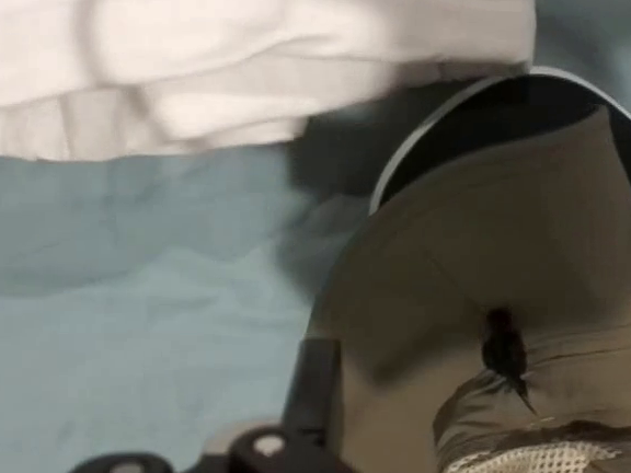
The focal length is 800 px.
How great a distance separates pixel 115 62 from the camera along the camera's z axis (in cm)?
27.9

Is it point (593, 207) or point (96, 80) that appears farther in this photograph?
point (96, 80)

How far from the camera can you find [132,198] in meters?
0.377

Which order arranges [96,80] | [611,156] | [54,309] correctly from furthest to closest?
1. [54,309]
2. [96,80]
3. [611,156]

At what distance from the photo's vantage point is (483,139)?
0.986 feet

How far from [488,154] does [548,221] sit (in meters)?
0.029

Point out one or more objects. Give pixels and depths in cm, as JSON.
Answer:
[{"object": "hat", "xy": [496, 223], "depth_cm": 25.6}]

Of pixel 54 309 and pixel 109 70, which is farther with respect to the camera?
pixel 54 309

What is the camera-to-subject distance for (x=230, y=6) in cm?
28.0

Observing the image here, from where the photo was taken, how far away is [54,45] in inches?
11.07

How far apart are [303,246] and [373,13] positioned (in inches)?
4.73

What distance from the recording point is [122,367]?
1.288 ft

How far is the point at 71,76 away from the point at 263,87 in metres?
0.062

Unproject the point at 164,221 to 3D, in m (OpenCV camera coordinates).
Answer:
(-0.067, -0.006, 0.375)

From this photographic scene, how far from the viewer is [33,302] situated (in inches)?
15.63

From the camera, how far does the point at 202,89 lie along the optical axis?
28.6 cm

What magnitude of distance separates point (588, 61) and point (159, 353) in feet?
0.763

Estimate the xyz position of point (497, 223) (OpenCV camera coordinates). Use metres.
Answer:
(0.059, -0.004, 0.256)
